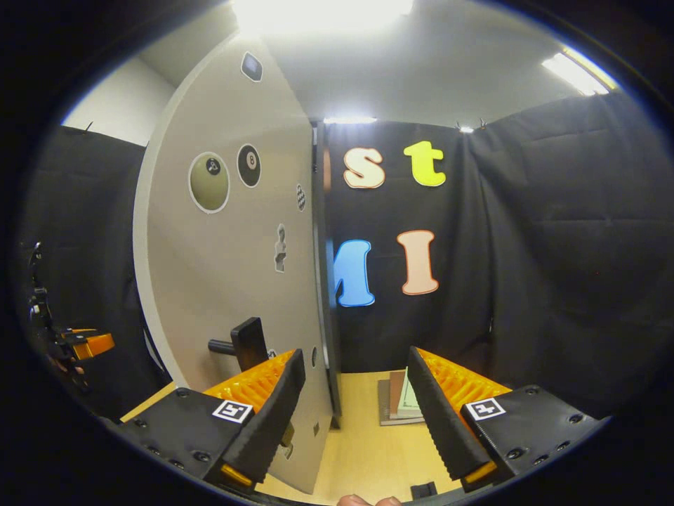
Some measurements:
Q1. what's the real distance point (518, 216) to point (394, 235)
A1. roughly 55.7 cm

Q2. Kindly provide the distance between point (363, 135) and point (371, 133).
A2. roughly 4.8 cm

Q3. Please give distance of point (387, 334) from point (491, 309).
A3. roughly 47.3 cm

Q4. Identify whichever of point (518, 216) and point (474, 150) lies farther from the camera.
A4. point (474, 150)

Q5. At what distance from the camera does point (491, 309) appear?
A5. roughly 75.0 cm

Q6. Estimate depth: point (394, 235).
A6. roughly 93.9 cm

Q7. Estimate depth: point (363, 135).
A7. roughly 96.5 cm

